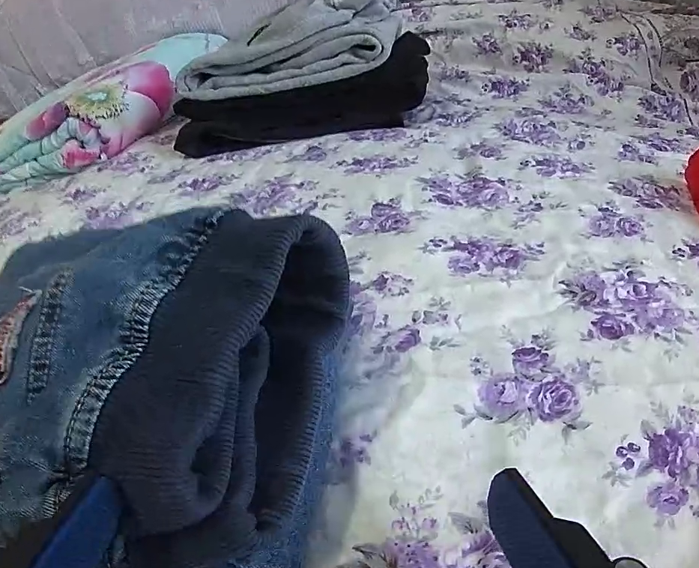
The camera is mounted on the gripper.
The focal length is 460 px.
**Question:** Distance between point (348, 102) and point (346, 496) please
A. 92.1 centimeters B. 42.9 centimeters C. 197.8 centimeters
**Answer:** B

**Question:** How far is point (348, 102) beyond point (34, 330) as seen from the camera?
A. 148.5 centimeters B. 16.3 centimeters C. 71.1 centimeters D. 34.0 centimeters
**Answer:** D

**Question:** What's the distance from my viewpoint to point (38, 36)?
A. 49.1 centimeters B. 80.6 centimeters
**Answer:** B

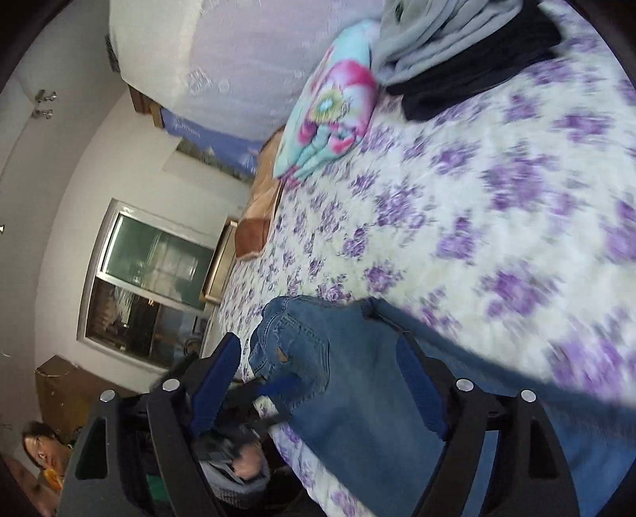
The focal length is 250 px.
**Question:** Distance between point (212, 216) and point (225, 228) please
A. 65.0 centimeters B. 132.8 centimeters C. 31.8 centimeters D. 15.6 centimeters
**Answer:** D

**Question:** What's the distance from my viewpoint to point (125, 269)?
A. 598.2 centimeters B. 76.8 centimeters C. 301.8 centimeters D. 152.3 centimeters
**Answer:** D

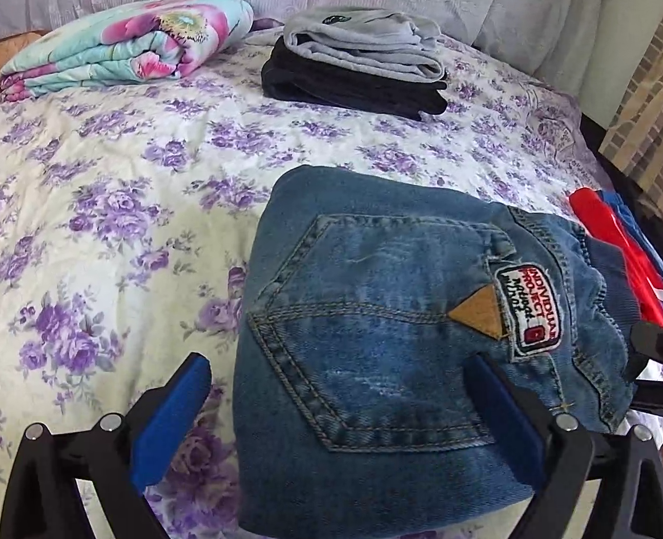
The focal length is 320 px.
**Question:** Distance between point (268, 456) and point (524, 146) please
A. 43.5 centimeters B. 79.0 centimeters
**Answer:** B

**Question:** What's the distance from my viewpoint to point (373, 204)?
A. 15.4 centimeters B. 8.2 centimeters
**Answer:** A

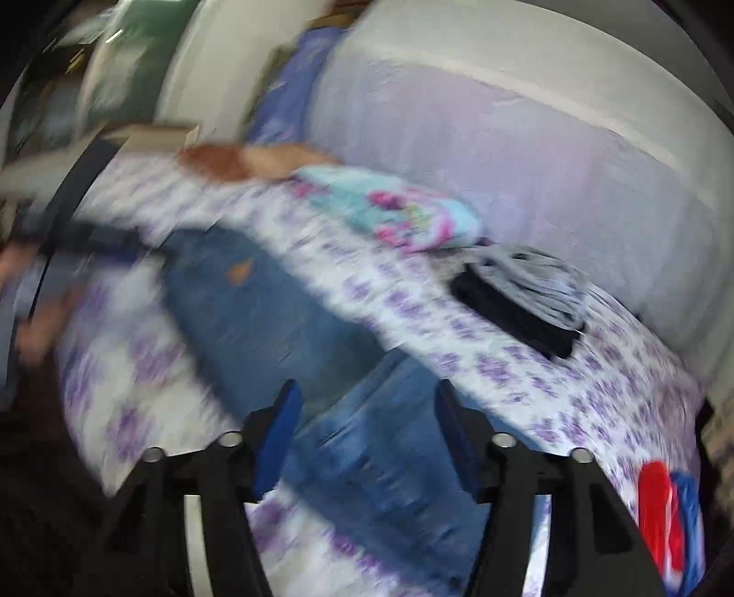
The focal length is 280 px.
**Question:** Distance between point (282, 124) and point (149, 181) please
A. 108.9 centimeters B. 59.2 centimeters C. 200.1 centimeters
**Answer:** A

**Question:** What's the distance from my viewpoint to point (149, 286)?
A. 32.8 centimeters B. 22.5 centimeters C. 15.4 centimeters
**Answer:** B

